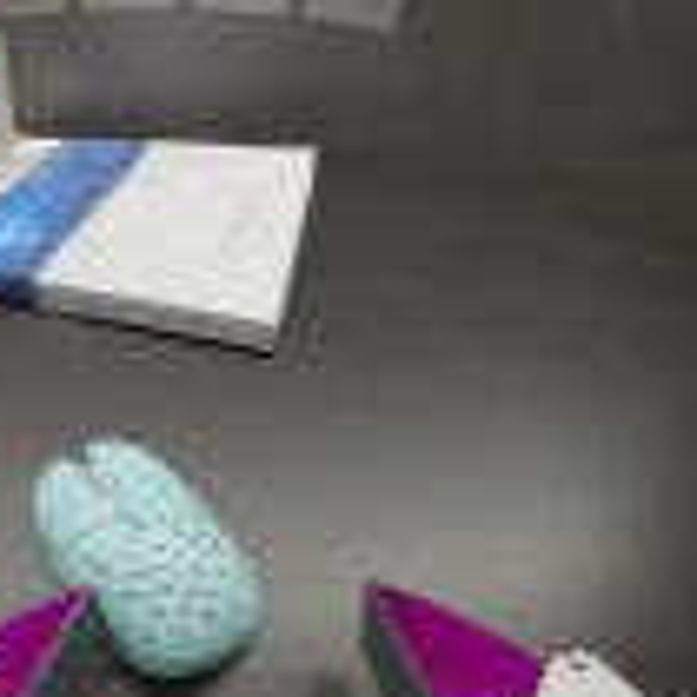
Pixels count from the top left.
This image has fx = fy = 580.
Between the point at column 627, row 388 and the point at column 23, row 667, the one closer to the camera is the point at column 23, row 667.
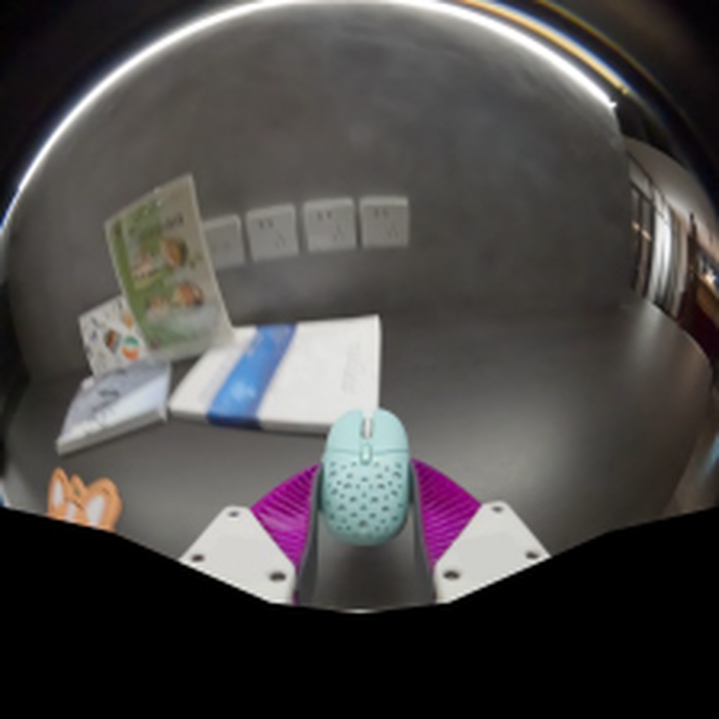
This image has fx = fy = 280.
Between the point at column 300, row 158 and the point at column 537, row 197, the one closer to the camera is the point at column 300, row 158.
